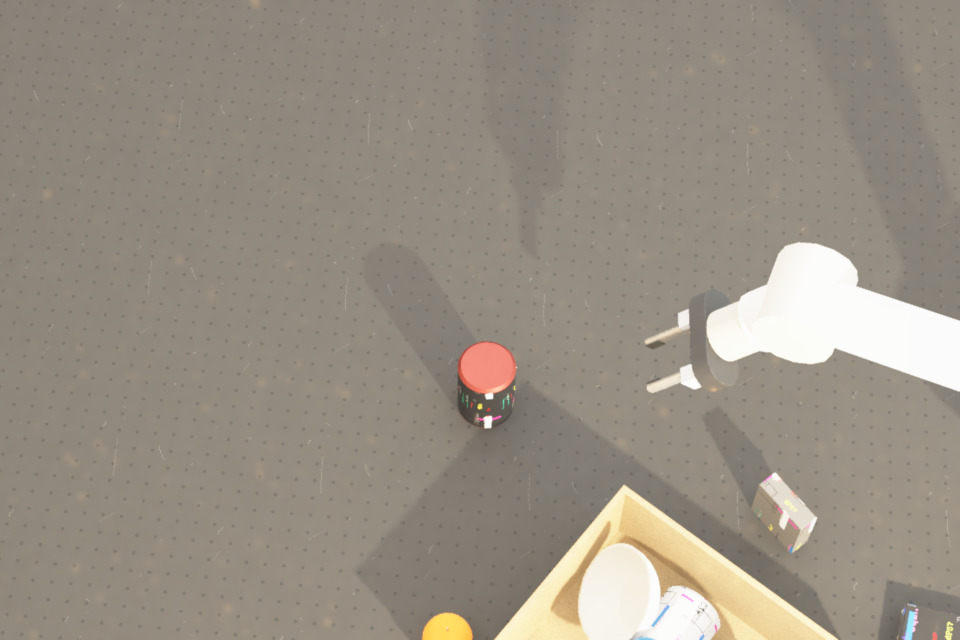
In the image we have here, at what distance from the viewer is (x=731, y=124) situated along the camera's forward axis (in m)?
2.826

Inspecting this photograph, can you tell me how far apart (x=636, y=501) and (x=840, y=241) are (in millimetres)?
549

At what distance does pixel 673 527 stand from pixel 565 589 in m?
0.165

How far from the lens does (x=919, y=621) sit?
244.5 cm

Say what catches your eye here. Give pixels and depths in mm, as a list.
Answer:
- box (783, 513): 2465 mm
- bowl (618, 594): 2444 mm

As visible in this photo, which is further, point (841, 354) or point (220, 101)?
point (220, 101)

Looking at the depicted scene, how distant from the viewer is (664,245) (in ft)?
8.959

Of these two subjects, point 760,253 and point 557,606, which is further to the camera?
point 760,253

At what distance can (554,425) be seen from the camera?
8.528 ft

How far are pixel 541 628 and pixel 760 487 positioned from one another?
0.324 metres

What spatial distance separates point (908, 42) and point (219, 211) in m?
1.026

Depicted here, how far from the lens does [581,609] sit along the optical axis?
243.4 cm

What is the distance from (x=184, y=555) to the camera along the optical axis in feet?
8.225

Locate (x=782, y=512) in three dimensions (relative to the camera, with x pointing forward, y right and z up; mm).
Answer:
(2466, 374, -238)

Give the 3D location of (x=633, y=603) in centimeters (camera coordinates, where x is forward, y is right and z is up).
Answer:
(242.2, 18.7, -34.5)

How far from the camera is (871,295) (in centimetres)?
226.7

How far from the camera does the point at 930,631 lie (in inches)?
96.04
